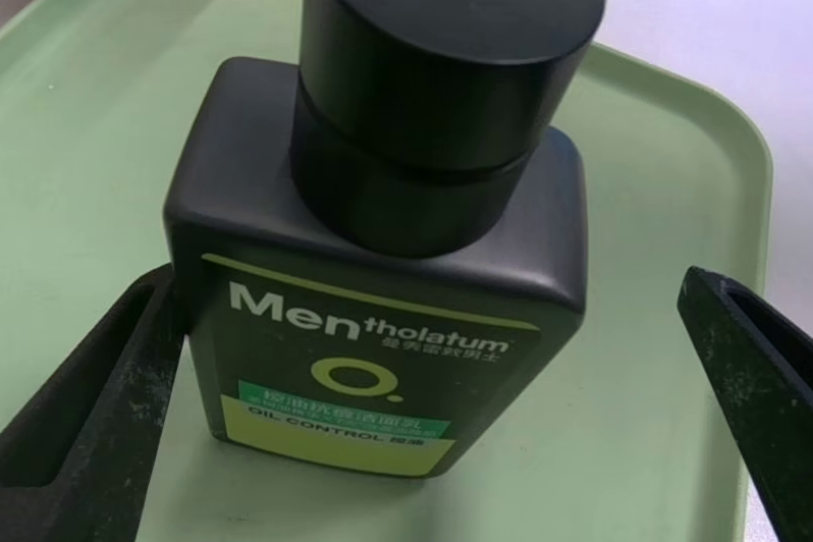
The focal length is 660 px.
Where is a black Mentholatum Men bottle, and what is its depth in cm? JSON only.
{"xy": [376, 222], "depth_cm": 8.3}
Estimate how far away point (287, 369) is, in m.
0.120
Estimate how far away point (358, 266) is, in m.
0.089
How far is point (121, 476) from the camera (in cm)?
8.5
